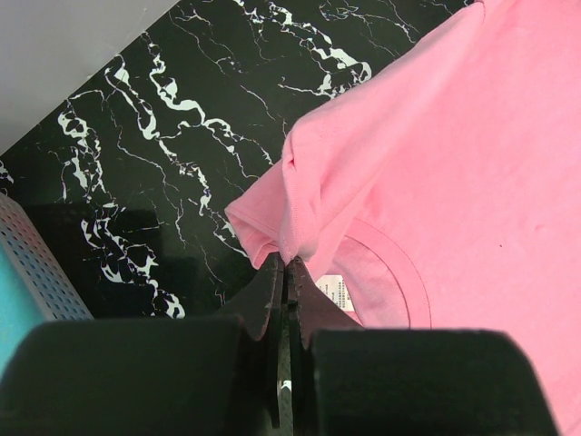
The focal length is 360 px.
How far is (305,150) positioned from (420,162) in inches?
7.50

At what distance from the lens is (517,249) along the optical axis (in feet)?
0.961

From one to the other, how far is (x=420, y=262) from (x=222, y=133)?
22.2 cm

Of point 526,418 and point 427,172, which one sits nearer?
point 526,418

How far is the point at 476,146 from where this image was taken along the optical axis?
12.20 inches

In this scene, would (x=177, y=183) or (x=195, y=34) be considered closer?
(x=177, y=183)

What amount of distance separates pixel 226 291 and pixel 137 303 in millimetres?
89

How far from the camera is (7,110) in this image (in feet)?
1.157

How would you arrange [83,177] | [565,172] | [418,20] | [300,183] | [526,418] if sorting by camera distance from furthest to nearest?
[83,177]
[418,20]
[565,172]
[300,183]
[526,418]

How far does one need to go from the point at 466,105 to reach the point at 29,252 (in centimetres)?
40.4

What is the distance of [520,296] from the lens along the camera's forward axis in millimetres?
287

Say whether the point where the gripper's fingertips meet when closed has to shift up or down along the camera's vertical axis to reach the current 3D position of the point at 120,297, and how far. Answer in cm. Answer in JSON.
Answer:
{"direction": "down", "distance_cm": 5.4}

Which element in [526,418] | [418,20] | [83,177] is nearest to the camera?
[526,418]

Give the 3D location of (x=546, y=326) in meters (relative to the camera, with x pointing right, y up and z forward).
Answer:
(0.205, -0.084, 0.281)

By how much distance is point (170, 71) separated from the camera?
14.64 inches

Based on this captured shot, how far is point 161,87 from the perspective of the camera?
0.370 m

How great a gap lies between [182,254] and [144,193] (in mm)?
76

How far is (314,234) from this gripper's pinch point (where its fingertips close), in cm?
1.8

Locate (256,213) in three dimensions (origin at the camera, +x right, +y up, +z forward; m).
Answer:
(-0.032, 0.008, 0.318)

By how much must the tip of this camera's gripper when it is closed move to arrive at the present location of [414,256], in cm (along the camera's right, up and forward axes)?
(10.7, -1.1, 15.3)

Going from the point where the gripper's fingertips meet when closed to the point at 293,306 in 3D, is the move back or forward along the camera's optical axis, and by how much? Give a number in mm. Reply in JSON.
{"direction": "back", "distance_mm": 57}

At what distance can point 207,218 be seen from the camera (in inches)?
13.35

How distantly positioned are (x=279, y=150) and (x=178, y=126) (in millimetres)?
109

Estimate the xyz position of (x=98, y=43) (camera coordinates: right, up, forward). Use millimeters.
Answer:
(-200, 184, 362)

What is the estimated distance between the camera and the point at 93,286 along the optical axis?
345 millimetres

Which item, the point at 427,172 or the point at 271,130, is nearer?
the point at 427,172

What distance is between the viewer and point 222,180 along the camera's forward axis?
34.3 centimetres
